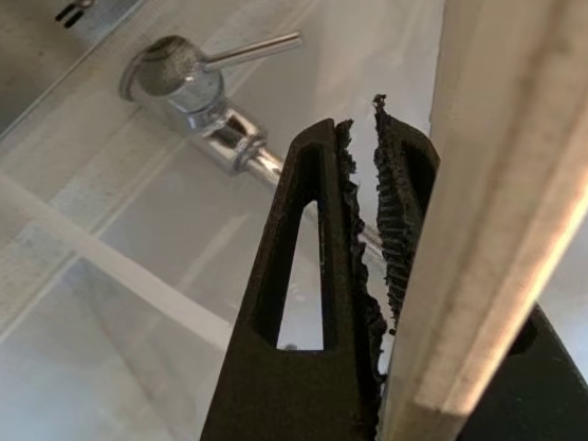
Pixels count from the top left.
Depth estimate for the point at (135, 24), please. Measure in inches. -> From the viewpoint of this photo, the point at (135, 24) is 18.7 inches away.
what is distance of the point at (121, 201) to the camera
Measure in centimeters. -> From the lens, the point at (121, 201) is about 54.1 centimeters away.
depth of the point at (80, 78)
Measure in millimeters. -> The distance between the lens and the point at (80, 78) is 465 millimeters.
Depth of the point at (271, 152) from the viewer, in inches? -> From the viewpoint of this photo, the point at (271, 152) is 20.1 inches away.
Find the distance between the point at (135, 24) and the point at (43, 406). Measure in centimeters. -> The distance from the point at (135, 24) to the point at (43, 406) is 28.3 centimeters.
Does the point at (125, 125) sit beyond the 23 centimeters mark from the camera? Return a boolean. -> True
